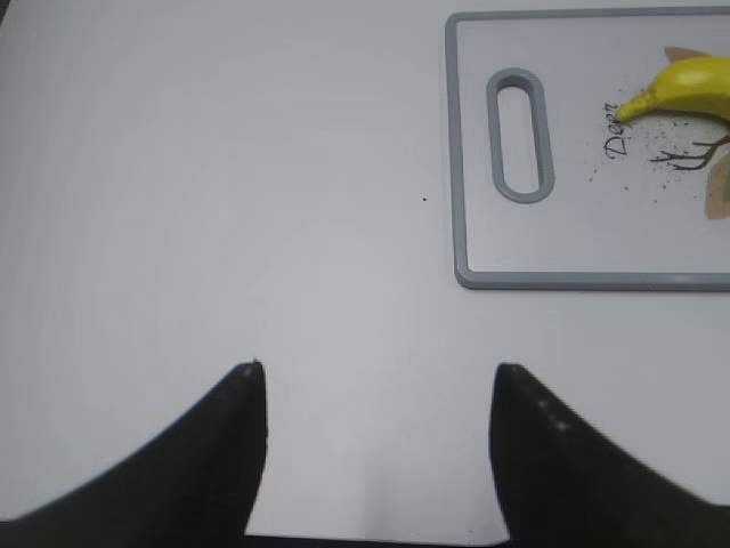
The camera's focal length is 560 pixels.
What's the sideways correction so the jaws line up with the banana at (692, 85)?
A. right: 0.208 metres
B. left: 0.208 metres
A
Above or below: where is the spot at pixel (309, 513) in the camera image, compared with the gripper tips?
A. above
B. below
B
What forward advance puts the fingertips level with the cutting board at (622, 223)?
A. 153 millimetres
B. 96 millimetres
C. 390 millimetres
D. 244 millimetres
D
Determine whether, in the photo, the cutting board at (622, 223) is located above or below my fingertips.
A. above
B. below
A
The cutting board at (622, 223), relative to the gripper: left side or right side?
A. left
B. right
B
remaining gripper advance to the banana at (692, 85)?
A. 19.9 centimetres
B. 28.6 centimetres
B
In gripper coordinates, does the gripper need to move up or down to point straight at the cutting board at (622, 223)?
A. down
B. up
A
